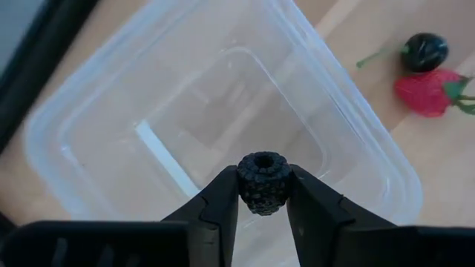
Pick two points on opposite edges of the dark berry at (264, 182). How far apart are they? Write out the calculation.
True span ≈ 2.6 cm
Edges: (264, 151), (264, 215)
Span in pixels = 215 - 151 = 64 px
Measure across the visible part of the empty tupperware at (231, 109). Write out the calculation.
True span ≈ 27.9 cm
Edges: (40, 107), (373, 112)
Span in pixels = sqrt((373 - 40)^2 + (112 - 107)^2) = 333 px
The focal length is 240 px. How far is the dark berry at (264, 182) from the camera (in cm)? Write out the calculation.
Distance = focal length * true span / span in pixels = 240 * 2.6 / 64 = 9.8 cm
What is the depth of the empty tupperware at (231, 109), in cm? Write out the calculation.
Distance = focal length * true span / span in pixels = 240 * 27.9 / 333 = 20.1 cm
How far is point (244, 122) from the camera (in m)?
0.19
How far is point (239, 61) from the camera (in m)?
0.19
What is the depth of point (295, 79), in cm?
18.3
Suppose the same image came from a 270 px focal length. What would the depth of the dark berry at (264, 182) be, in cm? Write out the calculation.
Distance = focal length * true span / span in pixels = 270 * 2.6 / 64 = 11.0 cm
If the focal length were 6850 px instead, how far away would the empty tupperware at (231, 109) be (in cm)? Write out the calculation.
Distance = focal length * true span / span in pixels = 6850 * 27.9 / 333 = 573.9 cm
